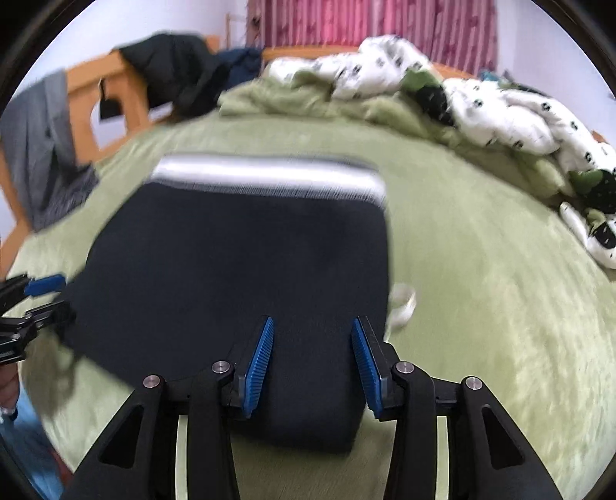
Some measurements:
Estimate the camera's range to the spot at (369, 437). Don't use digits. Thirteen centimetres
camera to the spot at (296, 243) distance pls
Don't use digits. Nineteen centimetres
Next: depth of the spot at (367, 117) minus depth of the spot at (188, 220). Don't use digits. Thirty-five centimetres
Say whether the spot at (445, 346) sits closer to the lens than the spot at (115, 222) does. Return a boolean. True
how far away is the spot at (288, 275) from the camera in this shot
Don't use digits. Seventeen centimetres
